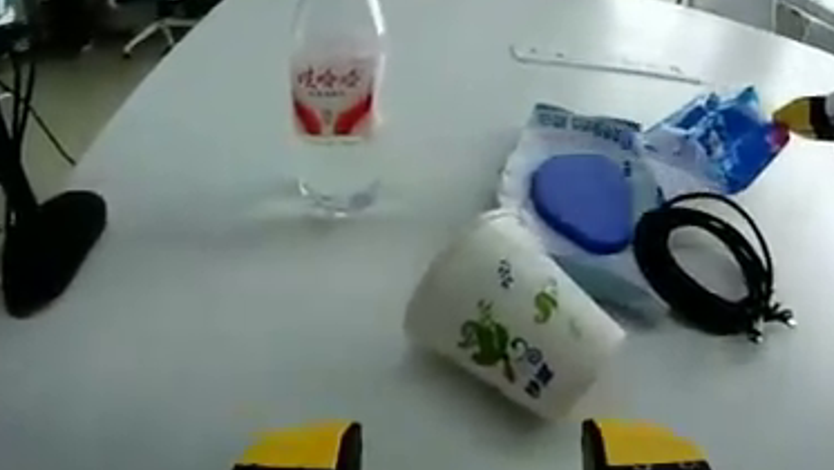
A robot ignoring depth compares the image sizes of the round blue-lidded pack at pixel (x=580, y=193) and the white paper cup at pixel (x=495, y=305). Would it overestimate or underestimate the true size of the white paper cup at pixel (x=495, y=305) relative to the round blue-lidded pack at pixel (x=580, y=193)?
overestimate
If a depth cutoff kept only the closer of the round blue-lidded pack at pixel (x=580, y=193) and the white paper cup at pixel (x=495, y=305), would the round blue-lidded pack at pixel (x=580, y=193) be cut out?
yes
Which way should the gripper drift, left or right, to bump into the round blue-lidded pack at pixel (x=580, y=193)?
right
